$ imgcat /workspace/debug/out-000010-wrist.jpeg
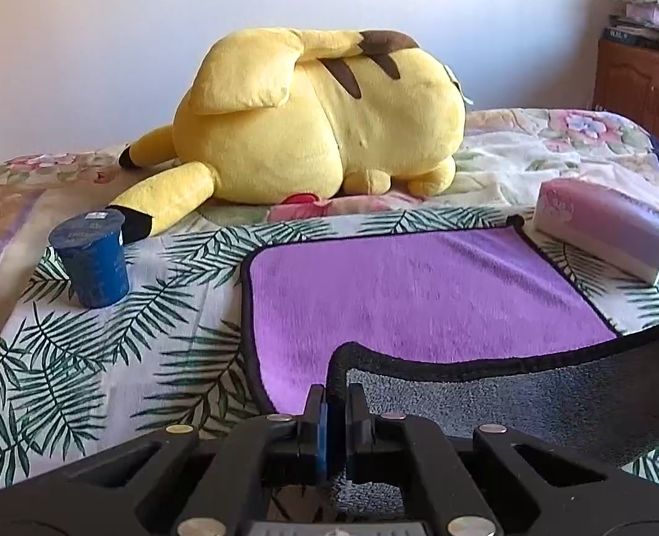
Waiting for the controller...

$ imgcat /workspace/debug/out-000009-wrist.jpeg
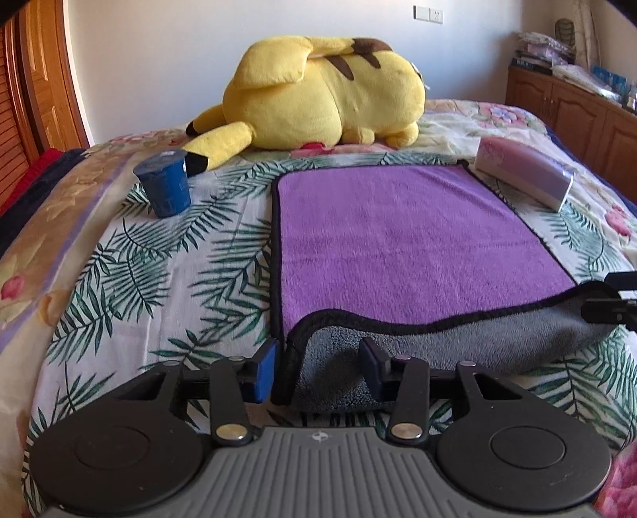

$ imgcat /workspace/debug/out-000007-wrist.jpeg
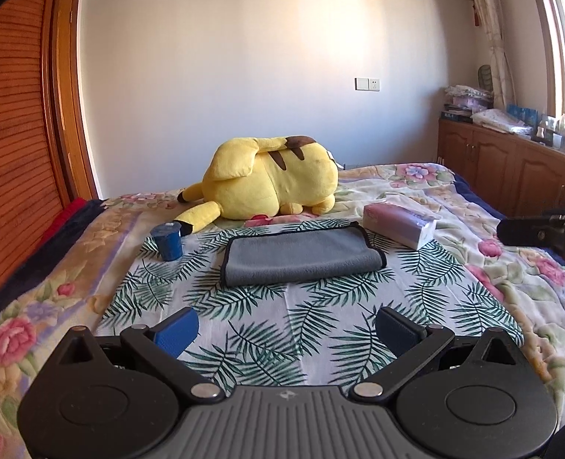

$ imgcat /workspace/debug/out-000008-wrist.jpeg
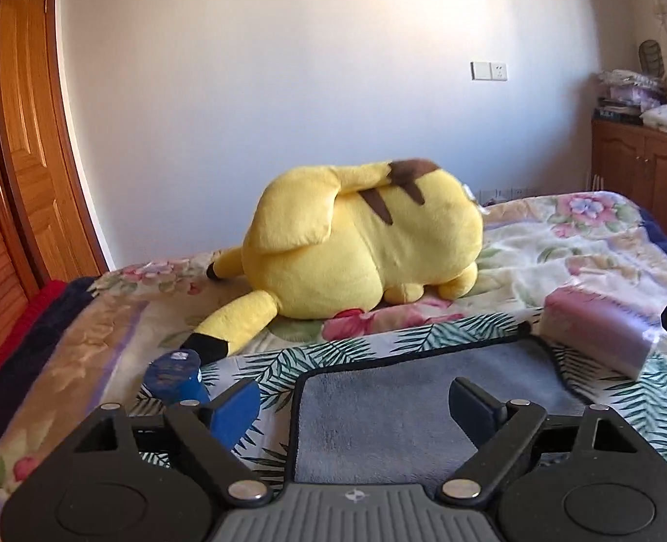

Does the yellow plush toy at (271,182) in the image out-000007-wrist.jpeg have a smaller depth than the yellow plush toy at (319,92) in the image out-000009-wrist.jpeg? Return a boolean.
false
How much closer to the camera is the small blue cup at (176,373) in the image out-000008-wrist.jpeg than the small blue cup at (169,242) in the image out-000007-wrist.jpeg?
7.0 inches
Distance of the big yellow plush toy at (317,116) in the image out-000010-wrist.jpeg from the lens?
20.9 inches
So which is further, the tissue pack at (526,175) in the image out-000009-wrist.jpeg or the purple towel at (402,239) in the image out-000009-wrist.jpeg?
the tissue pack
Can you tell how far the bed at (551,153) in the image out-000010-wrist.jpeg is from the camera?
29.2 inches
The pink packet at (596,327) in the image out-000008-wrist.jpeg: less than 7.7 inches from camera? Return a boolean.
false
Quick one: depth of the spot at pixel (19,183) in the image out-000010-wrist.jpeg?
23.5 inches
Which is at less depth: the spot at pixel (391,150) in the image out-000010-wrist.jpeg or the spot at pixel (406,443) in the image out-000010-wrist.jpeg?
the spot at pixel (406,443) in the image out-000010-wrist.jpeg
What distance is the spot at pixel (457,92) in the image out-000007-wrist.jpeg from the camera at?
54.9 inches
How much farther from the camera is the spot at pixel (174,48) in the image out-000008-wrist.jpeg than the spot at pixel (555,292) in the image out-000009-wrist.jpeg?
39.5 inches
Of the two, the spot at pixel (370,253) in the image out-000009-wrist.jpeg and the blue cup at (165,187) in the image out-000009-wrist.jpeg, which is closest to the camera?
the spot at pixel (370,253) in the image out-000009-wrist.jpeg
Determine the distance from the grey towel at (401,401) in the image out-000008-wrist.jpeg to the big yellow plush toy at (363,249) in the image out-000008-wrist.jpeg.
9.7 inches
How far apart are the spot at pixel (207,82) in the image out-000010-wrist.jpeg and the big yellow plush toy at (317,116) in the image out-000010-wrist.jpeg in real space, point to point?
5.5 inches
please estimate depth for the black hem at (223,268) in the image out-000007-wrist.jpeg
18.3 inches
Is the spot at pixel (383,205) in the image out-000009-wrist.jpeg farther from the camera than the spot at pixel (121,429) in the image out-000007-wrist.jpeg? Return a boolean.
true
